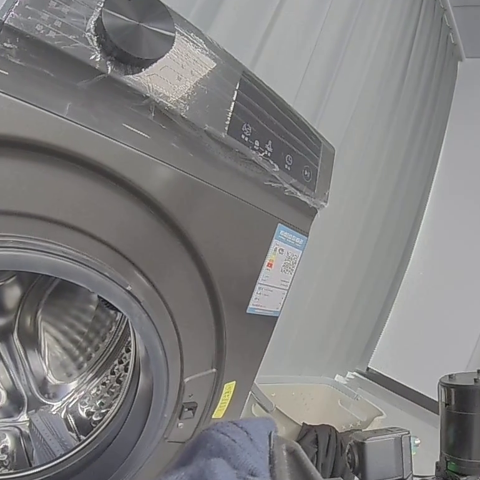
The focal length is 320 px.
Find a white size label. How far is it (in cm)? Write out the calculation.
Position in the image: (289, 244)
Edges: (261, 314), (293, 230)
Size in the image = sqrt((293 - 261)^2 + (314 - 230)^2) = 90 px
Real size: about 10.9 cm
Distance from the camera = focal length * real size / size in the image = 320 * 10.9 / 90 = 38.8 cm
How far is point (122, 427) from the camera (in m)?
0.349
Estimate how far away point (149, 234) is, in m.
0.265
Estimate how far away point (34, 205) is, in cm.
20.0
